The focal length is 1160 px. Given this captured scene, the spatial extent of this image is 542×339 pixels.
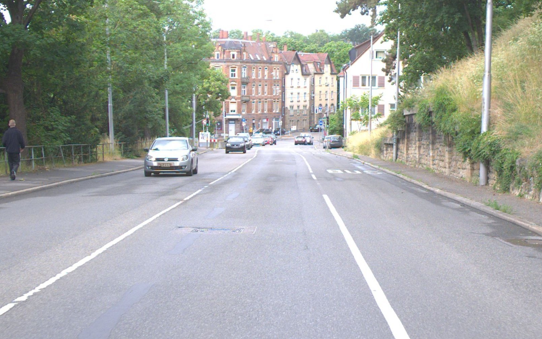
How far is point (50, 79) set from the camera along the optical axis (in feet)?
159

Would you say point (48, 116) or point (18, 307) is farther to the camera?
point (48, 116)

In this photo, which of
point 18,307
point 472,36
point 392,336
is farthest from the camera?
point 472,36

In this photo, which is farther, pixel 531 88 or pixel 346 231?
pixel 531 88

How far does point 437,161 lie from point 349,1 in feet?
103

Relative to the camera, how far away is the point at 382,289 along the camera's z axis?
11.5 metres

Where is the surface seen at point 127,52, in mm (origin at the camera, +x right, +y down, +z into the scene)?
(-8121, -6561, 65746)

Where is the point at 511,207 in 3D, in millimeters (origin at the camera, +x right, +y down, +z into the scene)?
(4915, 780, 23612)

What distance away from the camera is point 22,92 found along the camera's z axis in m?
43.1

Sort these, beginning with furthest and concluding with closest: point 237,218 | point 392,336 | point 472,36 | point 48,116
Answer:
1. point 472,36
2. point 48,116
3. point 237,218
4. point 392,336

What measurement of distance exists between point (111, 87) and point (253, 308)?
144ft

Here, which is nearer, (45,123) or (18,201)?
(18,201)

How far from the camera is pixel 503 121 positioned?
112ft

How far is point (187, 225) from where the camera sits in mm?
18982

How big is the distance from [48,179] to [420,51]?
2997cm

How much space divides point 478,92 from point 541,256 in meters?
23.6

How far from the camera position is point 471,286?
1175 centimetres

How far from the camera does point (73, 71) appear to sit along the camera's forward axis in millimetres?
46386

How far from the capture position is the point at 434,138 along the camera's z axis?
4977 centimetres

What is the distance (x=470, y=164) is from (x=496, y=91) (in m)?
6.34

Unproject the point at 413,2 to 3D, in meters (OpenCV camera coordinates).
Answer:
(6.52, -7.58, 52.88)

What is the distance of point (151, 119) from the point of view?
7145 centimetres

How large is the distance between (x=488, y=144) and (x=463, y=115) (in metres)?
5.97
